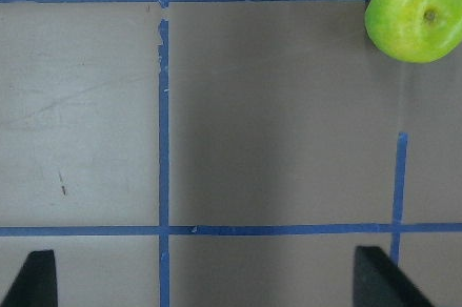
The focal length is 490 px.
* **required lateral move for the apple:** right
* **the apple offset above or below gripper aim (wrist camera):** 0.087 m up
